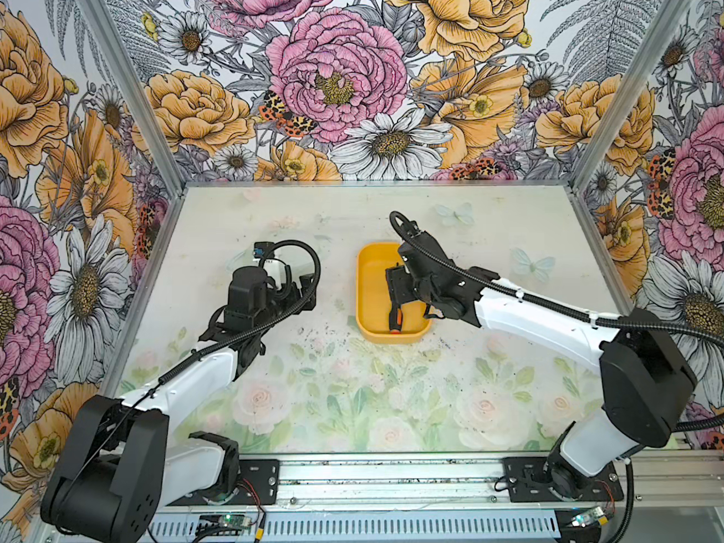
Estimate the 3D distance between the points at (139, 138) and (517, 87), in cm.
96.7
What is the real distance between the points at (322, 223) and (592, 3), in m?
0.80
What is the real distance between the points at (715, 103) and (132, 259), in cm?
130.4
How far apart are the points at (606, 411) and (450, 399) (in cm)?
39.6
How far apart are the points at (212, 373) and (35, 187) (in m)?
0.48
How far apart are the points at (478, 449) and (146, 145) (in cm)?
106.0
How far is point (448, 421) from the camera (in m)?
0.82
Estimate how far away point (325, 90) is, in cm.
104.7
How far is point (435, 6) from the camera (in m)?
0.90
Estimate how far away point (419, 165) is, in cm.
124.0
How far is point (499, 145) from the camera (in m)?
1.19
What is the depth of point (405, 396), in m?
0.86
